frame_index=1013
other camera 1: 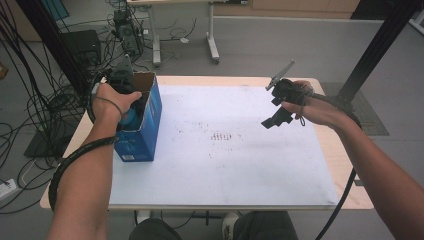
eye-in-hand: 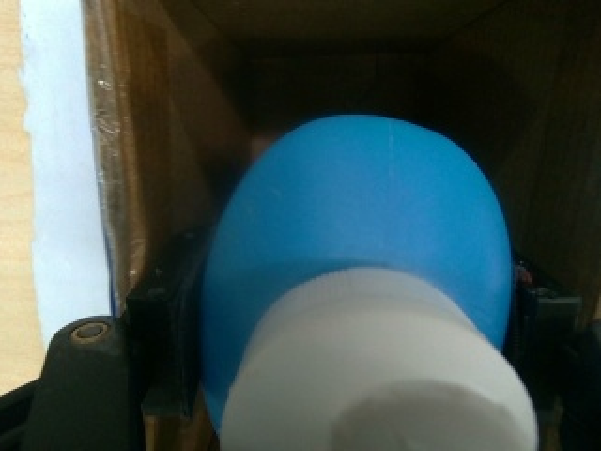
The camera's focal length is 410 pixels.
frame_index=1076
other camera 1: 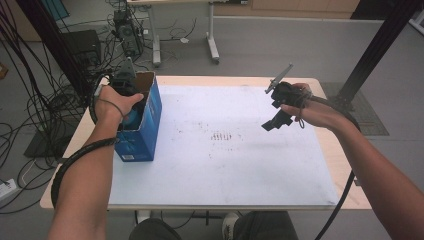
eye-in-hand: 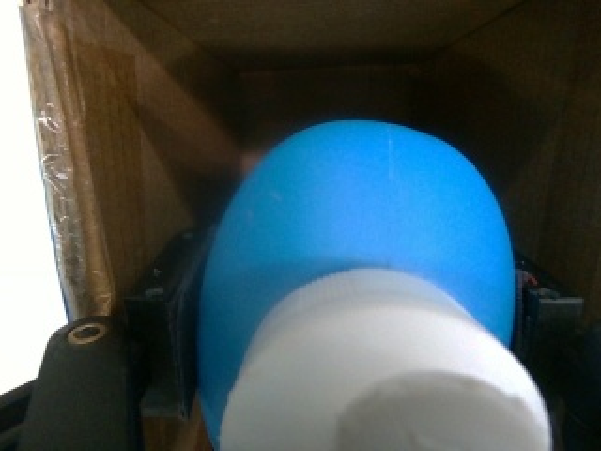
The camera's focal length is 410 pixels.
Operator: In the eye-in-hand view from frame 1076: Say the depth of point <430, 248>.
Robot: 6.8 cm.
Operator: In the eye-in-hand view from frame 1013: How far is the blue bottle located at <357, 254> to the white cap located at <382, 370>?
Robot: 2.3 cm.
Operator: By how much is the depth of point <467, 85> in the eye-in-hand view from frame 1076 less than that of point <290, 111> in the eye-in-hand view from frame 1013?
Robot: 9.5 cm.
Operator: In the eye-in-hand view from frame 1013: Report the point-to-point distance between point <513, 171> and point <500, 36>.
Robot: 4.4 cm.
